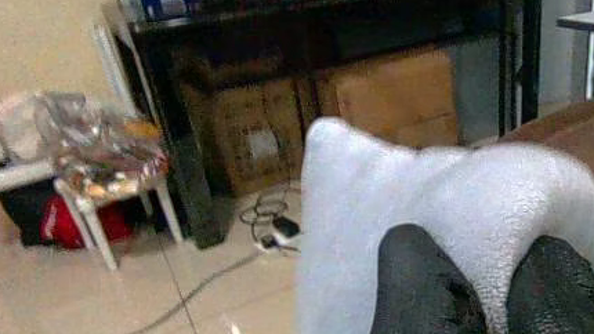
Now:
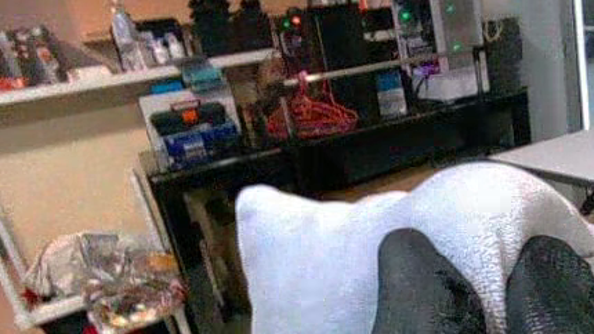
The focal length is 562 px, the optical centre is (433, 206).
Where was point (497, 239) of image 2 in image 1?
moved
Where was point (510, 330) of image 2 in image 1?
on the gripper
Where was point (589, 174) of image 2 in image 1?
out of view
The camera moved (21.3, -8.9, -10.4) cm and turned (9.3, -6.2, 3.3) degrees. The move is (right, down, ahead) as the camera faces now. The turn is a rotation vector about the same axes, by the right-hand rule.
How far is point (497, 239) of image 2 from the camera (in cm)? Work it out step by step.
Match in image 1: it moved, so can't triangulate
Estimated depth ~ 8.9 cm
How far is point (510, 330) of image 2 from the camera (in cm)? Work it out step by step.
Match in image 1: it moves with the camera, so can't triangulate
Estimated depth ~ 7.4 cm
